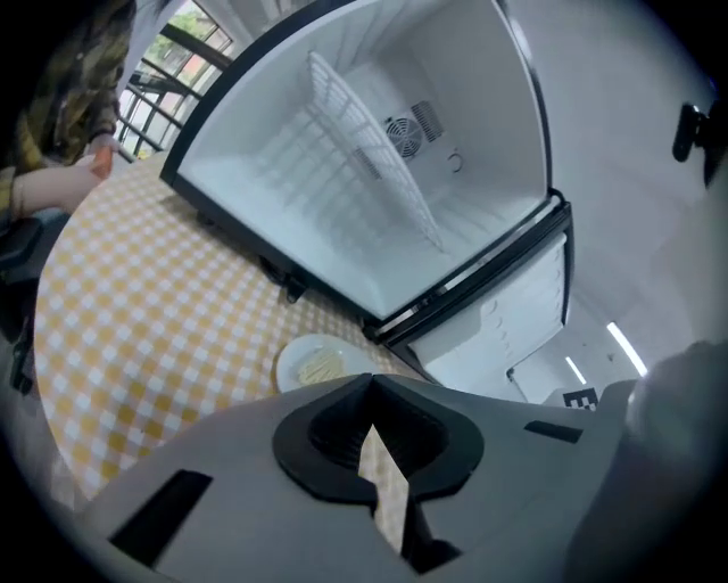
How far from the camera would you say the spot at pixel column 251, row 367 is?
13.9 centimeters

How far from the camera would you say the spot at pixel column 353, row 265 is?
36.3 centimeters

How far from the camera would you say the spot at pixel column 217, row 207 is?
13.9 centimeters

How far from the camera would you say the spot at pixel column 269, row 290 is?
21.4 centimeters

